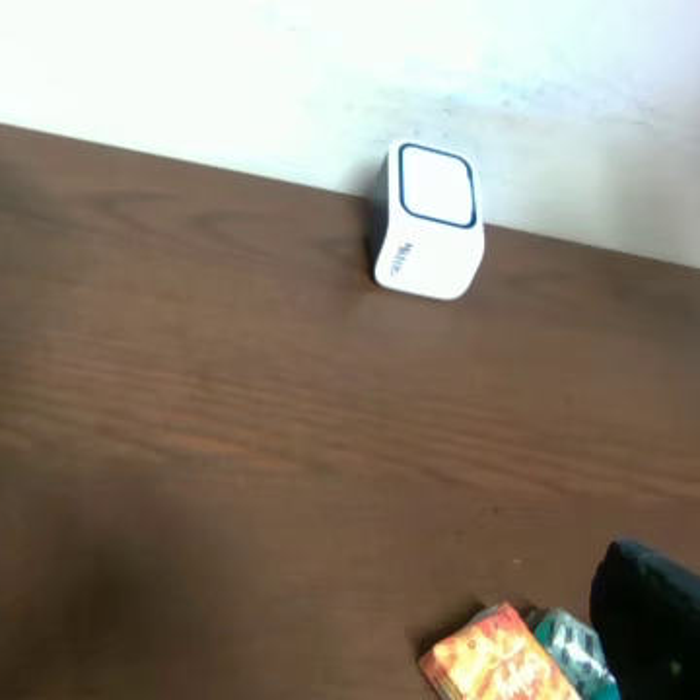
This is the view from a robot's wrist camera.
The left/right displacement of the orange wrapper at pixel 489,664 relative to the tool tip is 10 centimetres right.
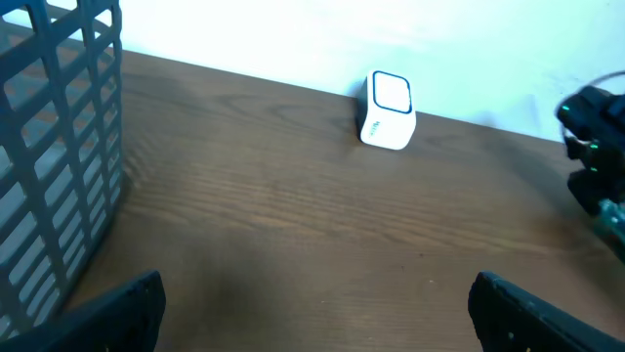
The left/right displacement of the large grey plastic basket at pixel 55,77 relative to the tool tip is 13 centimetres left.
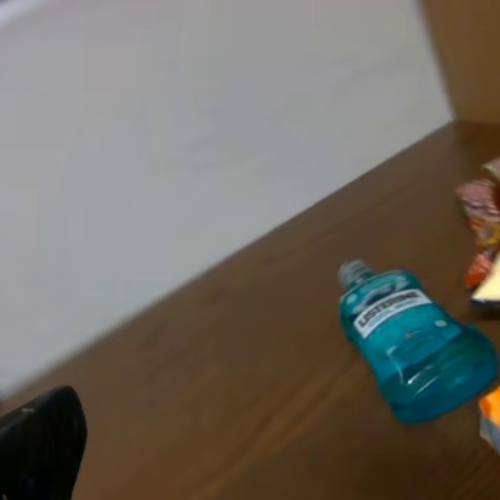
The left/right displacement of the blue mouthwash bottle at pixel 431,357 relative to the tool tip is 8 centimetres right.
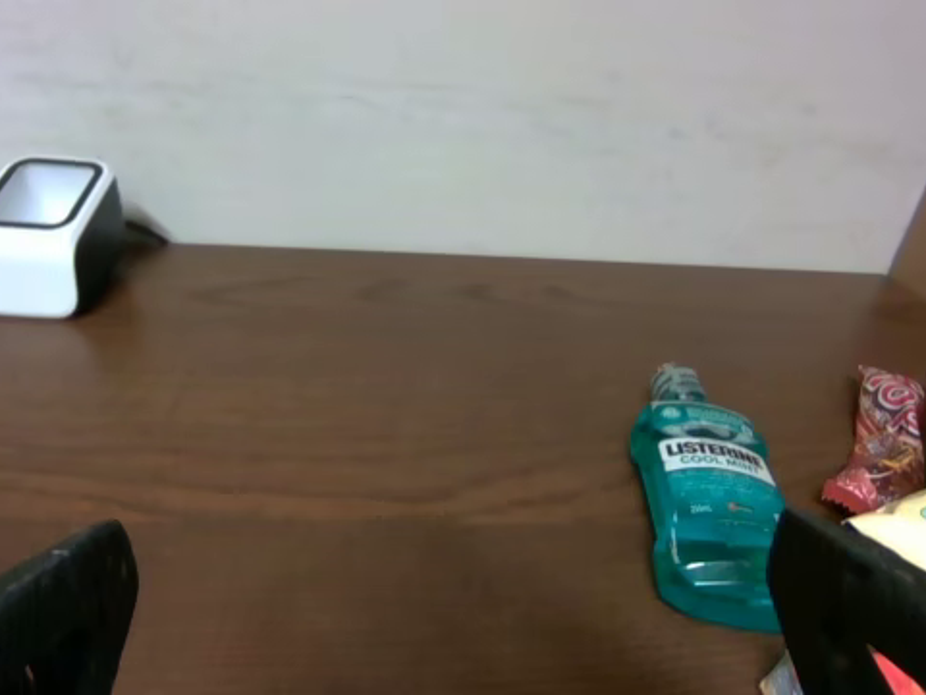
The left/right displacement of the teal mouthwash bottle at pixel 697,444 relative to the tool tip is 14 centimetres right.
